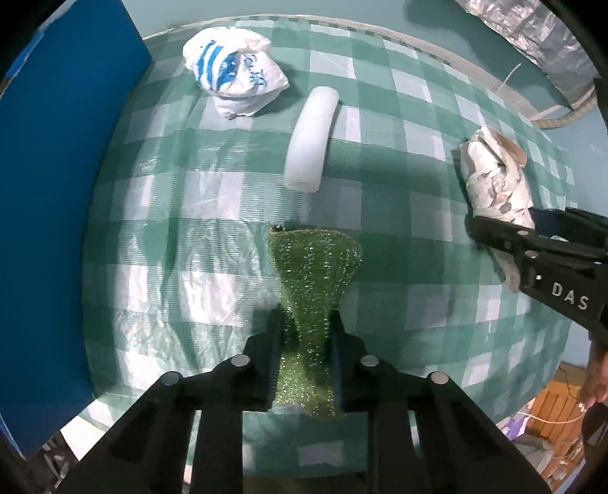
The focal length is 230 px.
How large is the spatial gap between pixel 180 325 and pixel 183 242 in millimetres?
46

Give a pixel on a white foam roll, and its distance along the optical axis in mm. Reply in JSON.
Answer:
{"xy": [310, 140], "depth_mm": 115}

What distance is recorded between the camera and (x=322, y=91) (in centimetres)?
11.8

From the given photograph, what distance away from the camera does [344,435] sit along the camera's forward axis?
12.0cm

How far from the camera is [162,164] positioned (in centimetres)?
11.2

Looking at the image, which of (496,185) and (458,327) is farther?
(458,327)

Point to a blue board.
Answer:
(57, 189)

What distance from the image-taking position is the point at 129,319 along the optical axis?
0.108 meters

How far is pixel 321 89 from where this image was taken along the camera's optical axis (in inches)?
4.68

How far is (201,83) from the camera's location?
0.082m

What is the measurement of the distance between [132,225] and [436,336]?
0.663 ft

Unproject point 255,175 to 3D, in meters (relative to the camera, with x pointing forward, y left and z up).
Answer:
(0.118, 0.025, 0.043)

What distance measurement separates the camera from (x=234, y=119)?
4.63 inches

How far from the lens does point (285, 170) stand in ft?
0.391

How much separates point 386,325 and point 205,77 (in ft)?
0.531

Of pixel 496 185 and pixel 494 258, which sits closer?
pixel 496 185

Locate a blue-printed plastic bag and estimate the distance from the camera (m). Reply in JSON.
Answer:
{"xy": [232, 76], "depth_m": 0.083}

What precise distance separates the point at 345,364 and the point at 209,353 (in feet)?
0.254

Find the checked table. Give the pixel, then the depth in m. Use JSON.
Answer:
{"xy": [399, 236], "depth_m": 0.127}

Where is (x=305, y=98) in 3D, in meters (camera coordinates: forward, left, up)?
(0.123, -0.002, 0.098)
